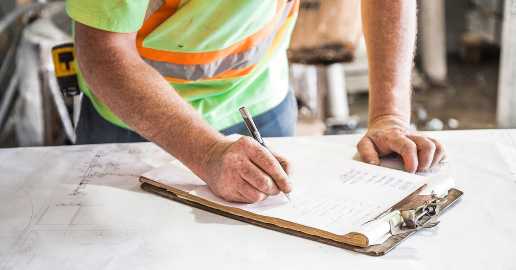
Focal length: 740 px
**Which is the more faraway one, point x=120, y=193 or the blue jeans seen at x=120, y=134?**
the blue jeans seen at x=120, y=134

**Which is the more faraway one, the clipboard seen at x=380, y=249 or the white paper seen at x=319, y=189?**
the white paper

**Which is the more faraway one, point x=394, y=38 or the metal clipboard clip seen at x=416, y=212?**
point x=394, y=38

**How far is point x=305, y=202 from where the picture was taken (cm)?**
roughly 77 centimetres

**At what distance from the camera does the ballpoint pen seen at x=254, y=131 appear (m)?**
roughly 0.83 metres

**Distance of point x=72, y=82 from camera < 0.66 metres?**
no

